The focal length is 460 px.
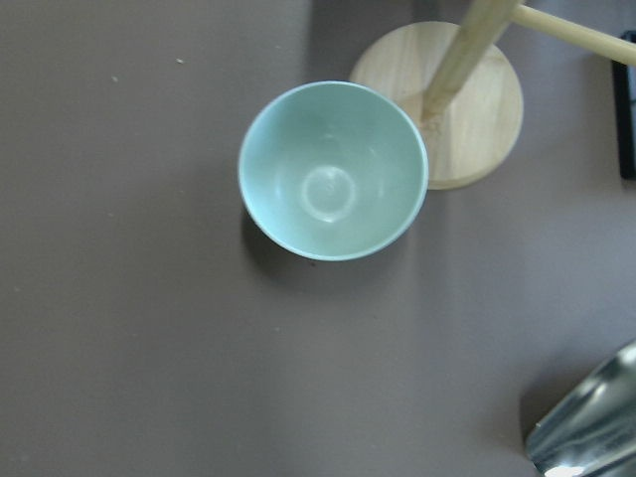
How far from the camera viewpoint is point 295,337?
36.0 cm

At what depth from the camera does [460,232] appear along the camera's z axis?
14.89 inches

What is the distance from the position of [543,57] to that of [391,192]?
0.197m

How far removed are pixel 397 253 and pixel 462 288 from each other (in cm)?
5.9

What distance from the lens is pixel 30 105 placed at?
0.387m

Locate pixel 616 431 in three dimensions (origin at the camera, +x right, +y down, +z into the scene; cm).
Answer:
(21.4, 14.0, 32.9)

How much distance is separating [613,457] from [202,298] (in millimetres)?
326

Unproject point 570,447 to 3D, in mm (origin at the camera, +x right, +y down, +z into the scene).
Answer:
(183, 153, 333)

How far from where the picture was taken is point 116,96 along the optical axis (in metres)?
0.390

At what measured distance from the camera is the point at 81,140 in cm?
38.3

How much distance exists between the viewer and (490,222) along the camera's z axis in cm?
38.0

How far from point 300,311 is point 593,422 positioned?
0.747 feet

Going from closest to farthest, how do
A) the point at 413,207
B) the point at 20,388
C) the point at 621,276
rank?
the point at 413,207 < the point at 20,388 < the point at 621,276

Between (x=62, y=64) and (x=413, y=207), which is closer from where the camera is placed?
(x=413, y=207)

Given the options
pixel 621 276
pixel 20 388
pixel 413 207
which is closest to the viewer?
pixel 413 207

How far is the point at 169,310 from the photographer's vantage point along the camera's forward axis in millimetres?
361

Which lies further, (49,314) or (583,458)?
(49,314)

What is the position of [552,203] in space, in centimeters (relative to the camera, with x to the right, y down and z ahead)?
(19.5, -2.8, 38.5)

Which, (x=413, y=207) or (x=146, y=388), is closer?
(x=413, y=207)

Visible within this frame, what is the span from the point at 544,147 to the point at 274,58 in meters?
0.244

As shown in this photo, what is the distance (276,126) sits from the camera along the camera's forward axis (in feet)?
1.132

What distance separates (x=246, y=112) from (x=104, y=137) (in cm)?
12.0

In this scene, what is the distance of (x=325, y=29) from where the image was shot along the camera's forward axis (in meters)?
0.406
